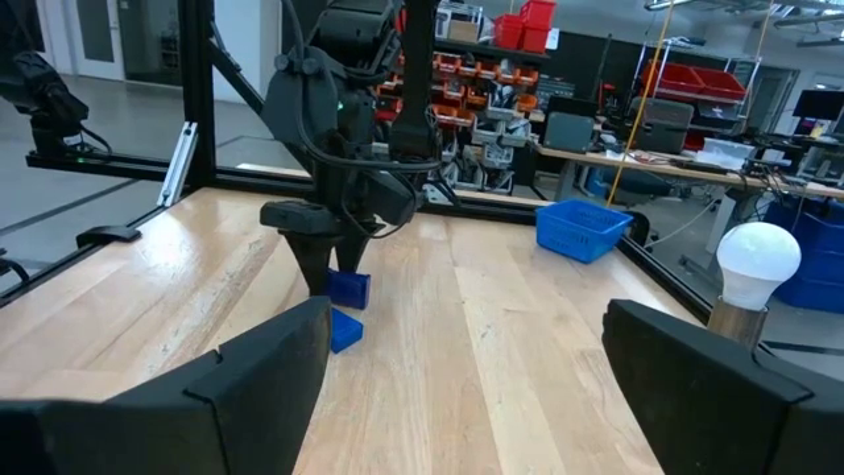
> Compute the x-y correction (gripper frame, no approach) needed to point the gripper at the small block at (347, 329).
To line the gripper up with the small block at (347, 329) in its own frame, it should move 8.0 centimeters to the left and 15.5 centimeters down.
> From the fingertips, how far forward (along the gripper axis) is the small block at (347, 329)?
About 23.6 centimeters.
